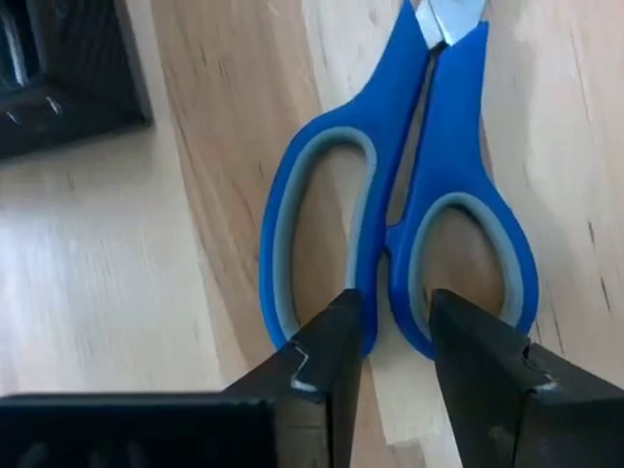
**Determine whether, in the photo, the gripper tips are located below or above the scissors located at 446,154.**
below

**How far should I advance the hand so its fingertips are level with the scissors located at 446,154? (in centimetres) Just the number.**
1.5

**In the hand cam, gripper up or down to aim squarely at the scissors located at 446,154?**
up

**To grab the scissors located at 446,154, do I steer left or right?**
right

